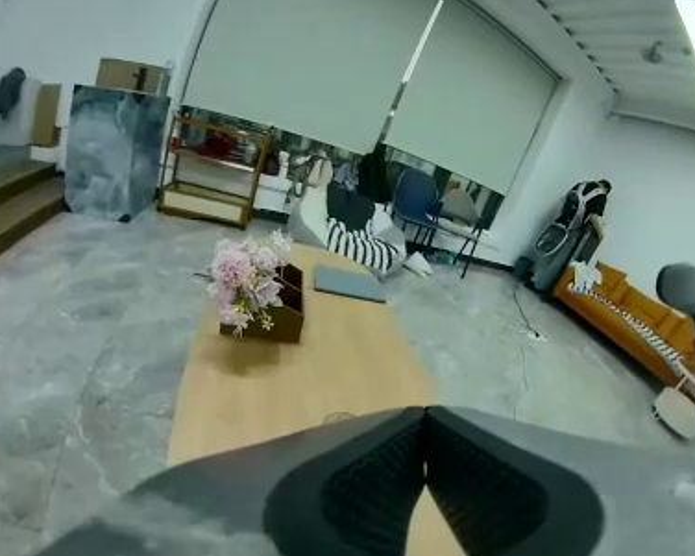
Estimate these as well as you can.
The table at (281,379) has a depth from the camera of 497 millimetres.
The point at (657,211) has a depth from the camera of 1757 millimetres.
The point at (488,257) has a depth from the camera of 2991 millimetres.
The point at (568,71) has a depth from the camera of 1886 millimetres.
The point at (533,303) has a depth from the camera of 2452 millimetres.
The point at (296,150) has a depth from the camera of 2259 millimetres.
